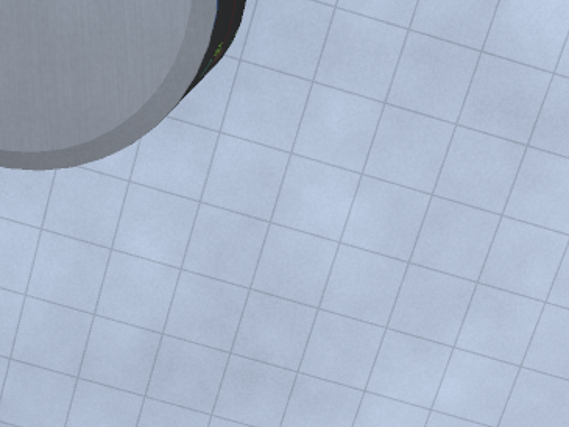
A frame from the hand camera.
Q1. Does the spot at pixel (519, 19) lie beyond 15 centimetres of the camera?
(1) No (2) Yes
A1. 2

Q2. From the camera, how far is the spot at pixel (287, 83)?
(1) 59 centimetres (2) 28 centimetres (3) 124 centimetres (4) 14 centimetres
A2. 2

Q3. Distance from camera to the spot at pixel (368, 395): does it exceed 10 centimetres?
(1) No (2) Yes
A3. 2

Q4. Looking at this photo, is the spot at pixel (261, 198) or the spot at pixel (75, 66) farther from where the picture was taken?
(1) the spot at pixel (75, 66) (2) the spot at pixel (261, 198)
A4. 2

